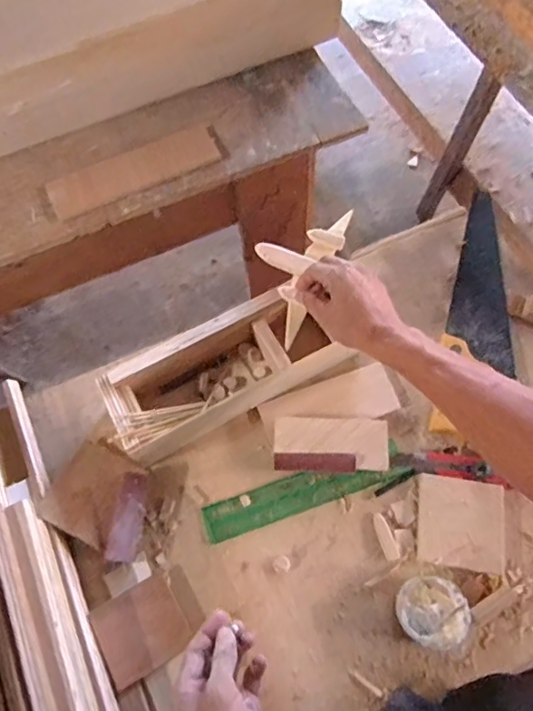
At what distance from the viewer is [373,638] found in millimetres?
567

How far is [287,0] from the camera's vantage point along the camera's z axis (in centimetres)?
88.8

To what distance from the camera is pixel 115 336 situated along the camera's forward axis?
1.547 m

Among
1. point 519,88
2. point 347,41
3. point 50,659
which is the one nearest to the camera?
point 50,659

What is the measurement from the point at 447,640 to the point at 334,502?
6.93 inches

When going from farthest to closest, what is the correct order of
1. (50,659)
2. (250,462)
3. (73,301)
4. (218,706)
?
1. (73,301)
2. (250,462)
3. (50,659)
4. (218,706)

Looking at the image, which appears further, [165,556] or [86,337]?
[86,337]

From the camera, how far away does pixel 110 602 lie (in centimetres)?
56.9

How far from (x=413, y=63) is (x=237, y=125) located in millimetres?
1415

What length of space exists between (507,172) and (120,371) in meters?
1.646

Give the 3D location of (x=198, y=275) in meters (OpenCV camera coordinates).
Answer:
(-0.210, -0.246, 1.614)

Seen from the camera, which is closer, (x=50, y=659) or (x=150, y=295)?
(x=50, y=659)

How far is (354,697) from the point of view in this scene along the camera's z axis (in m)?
0.544

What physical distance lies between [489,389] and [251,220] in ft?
2.277

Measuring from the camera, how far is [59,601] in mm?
546

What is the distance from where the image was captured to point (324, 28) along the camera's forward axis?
3.040 feet

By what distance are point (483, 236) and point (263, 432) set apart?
42.2 cm

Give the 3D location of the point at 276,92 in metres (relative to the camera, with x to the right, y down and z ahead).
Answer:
(0.016, -0.453, 0.909)

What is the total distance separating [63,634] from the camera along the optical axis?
0.530 metres

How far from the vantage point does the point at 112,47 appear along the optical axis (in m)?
0.857

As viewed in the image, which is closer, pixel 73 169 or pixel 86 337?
pixel 73 169

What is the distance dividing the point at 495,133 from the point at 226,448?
1695 millimetres

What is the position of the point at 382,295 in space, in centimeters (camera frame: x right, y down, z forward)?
(12.1, -6.3, 55.4)
